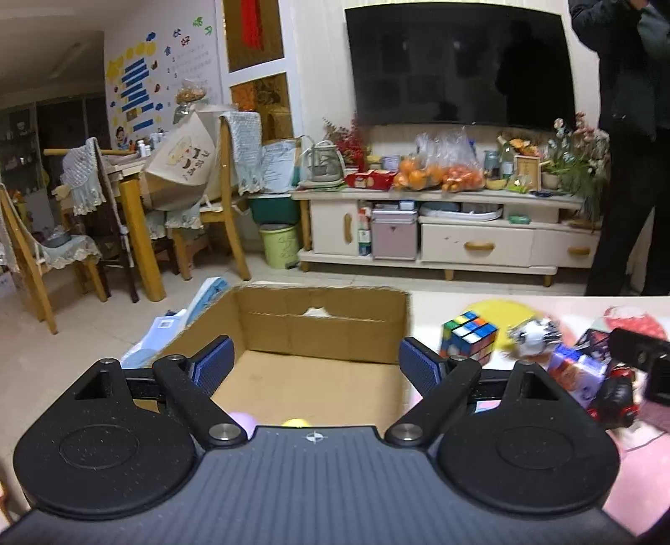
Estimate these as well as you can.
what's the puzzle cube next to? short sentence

The puzzle cube is next to a shiny silver object on the table.

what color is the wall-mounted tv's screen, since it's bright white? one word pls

Black

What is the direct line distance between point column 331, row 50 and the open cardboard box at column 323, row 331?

150 centimeters

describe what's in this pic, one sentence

A black and grey two-fingered gripper is in front of an open cardboard box and a table of small items, in a home with a TV, a low cabinet, wooden chairs and a person standing at the right.

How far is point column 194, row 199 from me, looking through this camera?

146 centimeters

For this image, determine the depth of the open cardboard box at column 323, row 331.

34 centimeters

